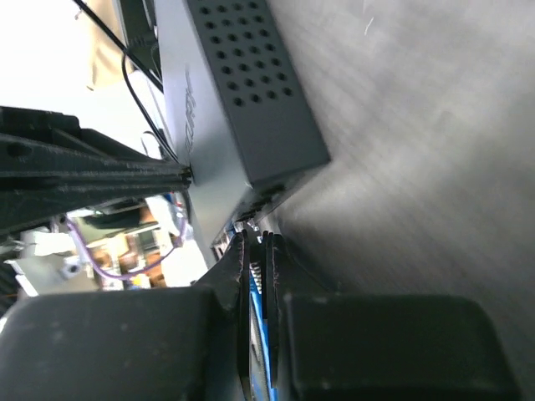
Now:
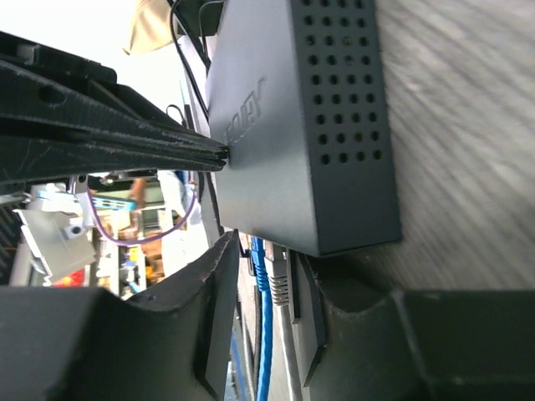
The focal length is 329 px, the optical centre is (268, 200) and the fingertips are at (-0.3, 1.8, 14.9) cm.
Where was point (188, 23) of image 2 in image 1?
[141, 62]
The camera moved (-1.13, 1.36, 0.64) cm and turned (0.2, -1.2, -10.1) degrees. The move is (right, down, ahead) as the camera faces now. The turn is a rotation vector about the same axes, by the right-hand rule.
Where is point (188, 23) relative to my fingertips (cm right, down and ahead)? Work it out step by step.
Same point in image 1: (141, 62)
Lens distortion: small
Without the rotation = (141, 62) rotated by (-0.2, 1.2, 10.1) degrees = (175, 45)
Disparity in y = 45 − 23 = 22 px
Pixels from centre = 45 − 200 = -155 px
Depth = (focal length × move down − pixels from centre × move ahead) ÷ disparity = (329 × 1.36 − (-155) × 0.64) ÷ 22 = (447.44 − (-99.2)) ÷ 22 = 546.64 ÷ 22 = 24.8 cm
Right of the camera ≈ -6.1 cm
Down from the camera ≈ -13.5 cm
Offset = (right, down, depth) − fingertips = (-6.1, -13.5, 24.8) − (-0.3, 1.8, 14.9) = (-5.8, -15.3, 9.9) cm
Is that point where the fingertips would close? no
